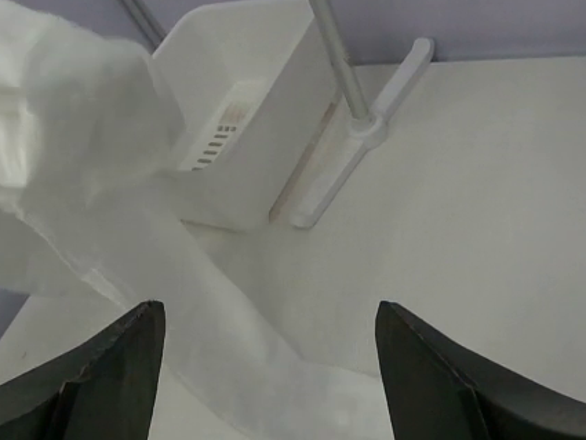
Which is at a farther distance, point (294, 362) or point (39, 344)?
point (39, 344)

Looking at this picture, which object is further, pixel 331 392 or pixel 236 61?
pixel 236 61

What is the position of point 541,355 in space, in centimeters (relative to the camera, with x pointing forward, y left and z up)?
(52.8, -24.2, -13.2)

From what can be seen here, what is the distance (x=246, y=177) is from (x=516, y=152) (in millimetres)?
339

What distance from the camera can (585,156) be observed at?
640mm

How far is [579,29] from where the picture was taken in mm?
732

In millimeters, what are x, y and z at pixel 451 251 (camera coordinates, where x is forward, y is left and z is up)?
(635, -184, -37)

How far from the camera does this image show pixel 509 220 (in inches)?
24.80

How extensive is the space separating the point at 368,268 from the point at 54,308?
523 millimetres

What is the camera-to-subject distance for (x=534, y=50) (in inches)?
30.87

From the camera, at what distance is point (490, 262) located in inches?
23.90

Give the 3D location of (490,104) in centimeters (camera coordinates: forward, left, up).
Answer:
(74.7, -26.8, 15.7)

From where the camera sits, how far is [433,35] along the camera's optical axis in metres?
0.835

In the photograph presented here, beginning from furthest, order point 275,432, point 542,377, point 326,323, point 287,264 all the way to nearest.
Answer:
point 287,264, point 326,323, point 275,432, point 542,377

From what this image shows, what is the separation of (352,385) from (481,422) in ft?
1.746

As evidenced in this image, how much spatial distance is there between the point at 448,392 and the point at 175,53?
0.883 meters

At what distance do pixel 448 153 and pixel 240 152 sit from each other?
0.277 metres

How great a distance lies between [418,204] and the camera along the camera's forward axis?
2.273ft

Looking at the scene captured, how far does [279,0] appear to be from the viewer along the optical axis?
806mm

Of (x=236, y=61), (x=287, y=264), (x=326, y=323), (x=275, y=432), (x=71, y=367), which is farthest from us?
(x=236, y=61)

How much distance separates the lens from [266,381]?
0.587 m

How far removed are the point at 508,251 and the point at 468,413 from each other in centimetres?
56.9
